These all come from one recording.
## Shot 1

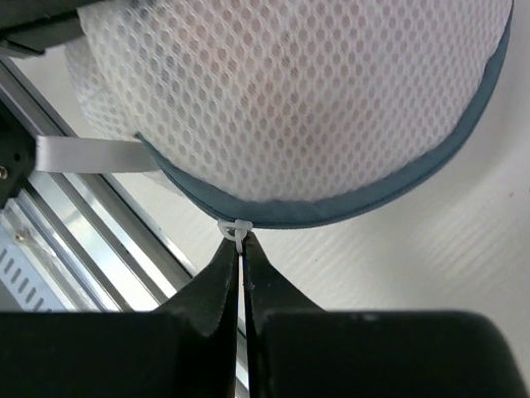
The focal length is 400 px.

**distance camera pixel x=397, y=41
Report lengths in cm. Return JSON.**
{"answer_cm": 12.6}

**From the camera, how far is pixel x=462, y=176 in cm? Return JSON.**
{"answer_cm": 20.5}

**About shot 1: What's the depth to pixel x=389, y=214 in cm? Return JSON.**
{"answer_cm": 21.9}

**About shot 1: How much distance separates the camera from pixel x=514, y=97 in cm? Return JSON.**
{"answer_cm": 19.4}

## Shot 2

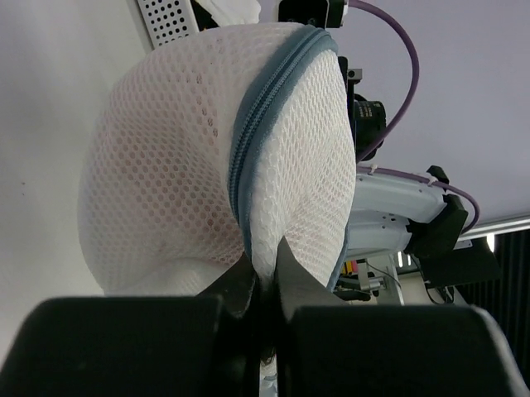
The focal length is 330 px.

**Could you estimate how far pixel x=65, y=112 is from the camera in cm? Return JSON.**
{"answer_cm": 30.0}

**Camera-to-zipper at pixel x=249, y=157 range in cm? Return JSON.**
{"answer_cm": 10.3}

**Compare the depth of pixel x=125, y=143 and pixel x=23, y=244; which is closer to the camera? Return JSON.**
{"answer": "pixel x=125, y=143"}

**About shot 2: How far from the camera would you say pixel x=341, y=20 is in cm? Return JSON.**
{"answer_cm": 27.8}

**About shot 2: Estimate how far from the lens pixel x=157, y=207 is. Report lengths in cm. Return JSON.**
{"answer_cm": 14.1}

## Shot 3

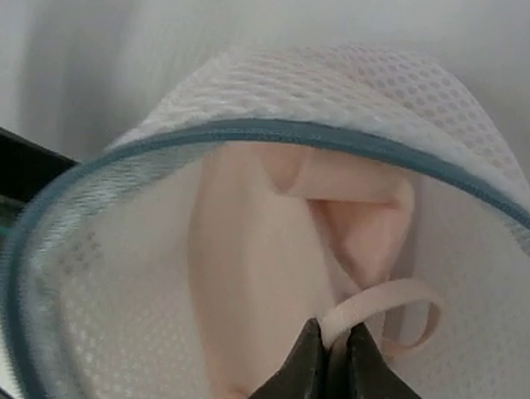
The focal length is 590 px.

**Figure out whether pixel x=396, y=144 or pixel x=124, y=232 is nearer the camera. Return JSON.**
{"answer": "pixel x=396, y=144"}

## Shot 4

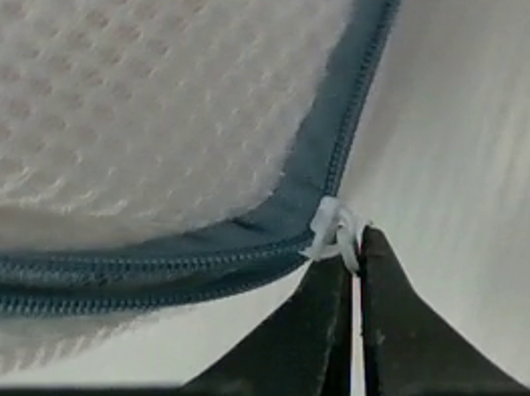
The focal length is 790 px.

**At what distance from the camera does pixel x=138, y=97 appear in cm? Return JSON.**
{"answer_cm": 16.0}

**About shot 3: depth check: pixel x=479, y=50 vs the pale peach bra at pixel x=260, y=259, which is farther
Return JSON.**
{"answer": "pixel x=479, y=50"}

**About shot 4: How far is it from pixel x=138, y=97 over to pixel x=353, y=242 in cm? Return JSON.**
{"answer_cm": 5.4}

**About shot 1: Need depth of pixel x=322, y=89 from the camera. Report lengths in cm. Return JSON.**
{"answer_cm": 12.3}

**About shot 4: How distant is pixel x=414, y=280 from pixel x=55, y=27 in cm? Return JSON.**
{"answer_cm": 12.6}

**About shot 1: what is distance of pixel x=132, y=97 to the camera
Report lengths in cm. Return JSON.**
{"answer_cm": 11.2}

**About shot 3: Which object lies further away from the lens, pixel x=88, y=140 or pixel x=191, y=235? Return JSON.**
{"answer": "pixel x=88, y=140"}

